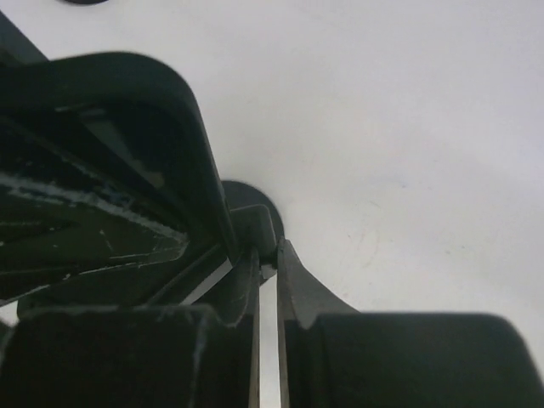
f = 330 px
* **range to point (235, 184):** 0.33 metres.
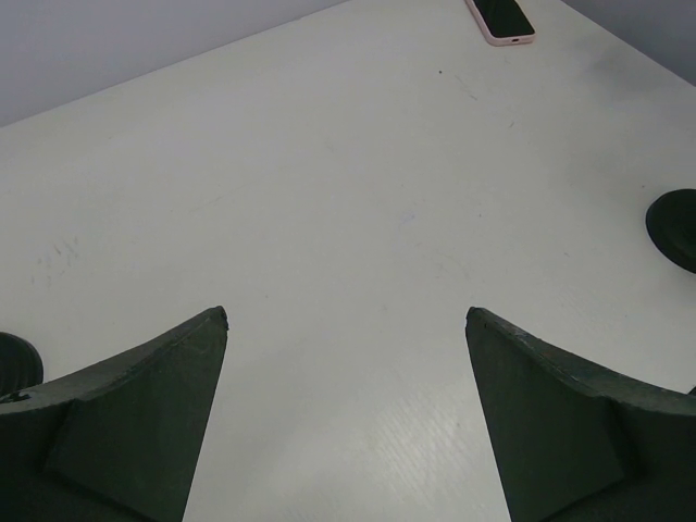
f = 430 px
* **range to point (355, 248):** 0.46 metres.
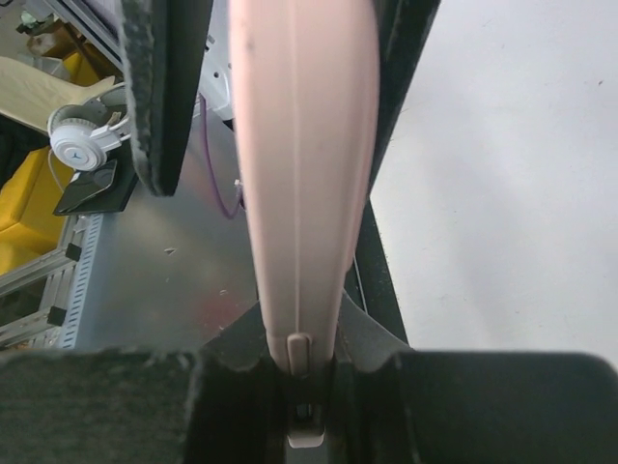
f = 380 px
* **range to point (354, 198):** 0.05 metres.
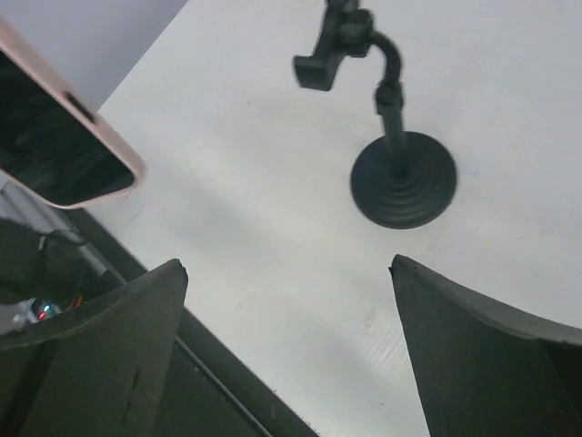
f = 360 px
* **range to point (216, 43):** 0.58 metres.
